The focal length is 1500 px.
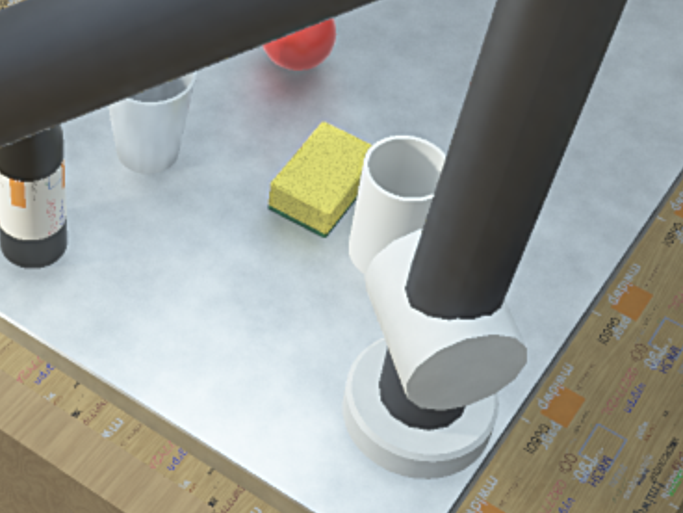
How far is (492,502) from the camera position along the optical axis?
2.106m

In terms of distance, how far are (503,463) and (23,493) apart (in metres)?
1.635

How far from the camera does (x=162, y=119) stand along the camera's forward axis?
1.316m

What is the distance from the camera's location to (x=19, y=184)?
121.1 cm

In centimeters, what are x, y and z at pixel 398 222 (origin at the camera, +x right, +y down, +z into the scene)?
(4.7, -2.9, 126.9)

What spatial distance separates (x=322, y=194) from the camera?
4.401 feet

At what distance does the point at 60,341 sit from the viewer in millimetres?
1254

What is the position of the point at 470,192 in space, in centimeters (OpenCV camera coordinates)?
(8.4, -4.2, 99.4)

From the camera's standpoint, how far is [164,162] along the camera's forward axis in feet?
4.510

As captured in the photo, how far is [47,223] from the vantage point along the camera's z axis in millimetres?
1258

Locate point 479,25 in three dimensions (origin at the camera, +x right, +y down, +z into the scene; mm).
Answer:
(142, -239, 1560)

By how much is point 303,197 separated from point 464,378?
28.6 centimetres

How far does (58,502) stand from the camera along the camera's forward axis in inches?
21.64

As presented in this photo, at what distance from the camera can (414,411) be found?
1.183 m
